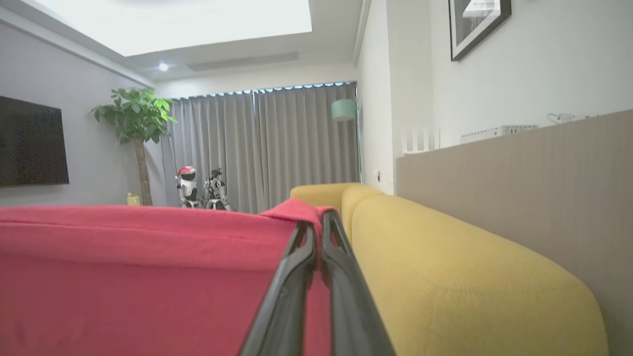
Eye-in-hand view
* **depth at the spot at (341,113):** 3.07 meters
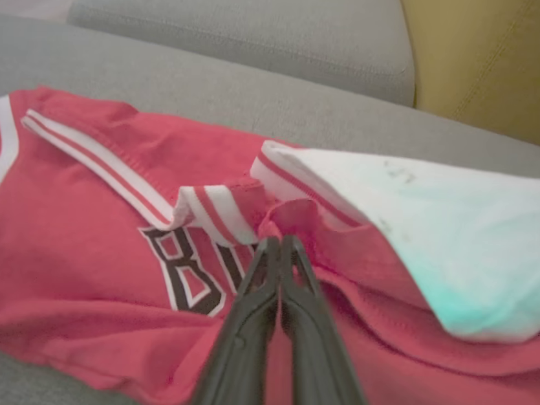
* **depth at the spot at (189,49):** 0.47 meters
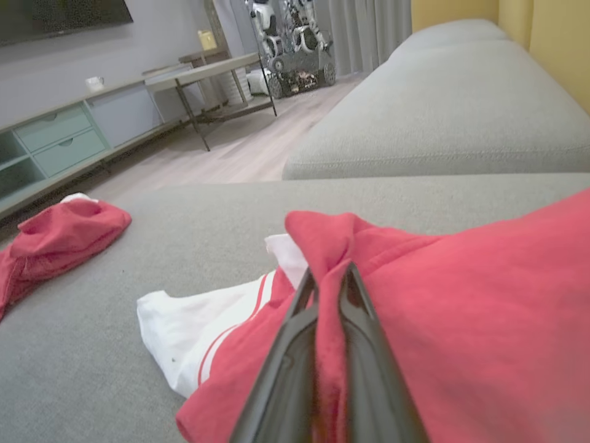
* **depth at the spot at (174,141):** 2.66 meters
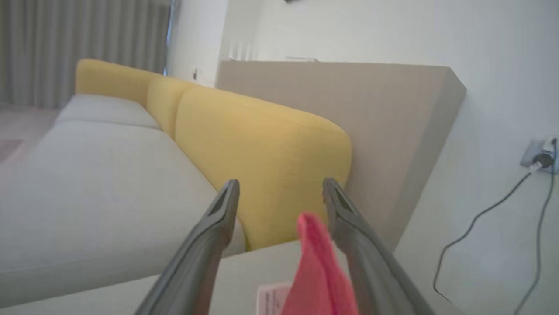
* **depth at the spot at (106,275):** 0.40 meters
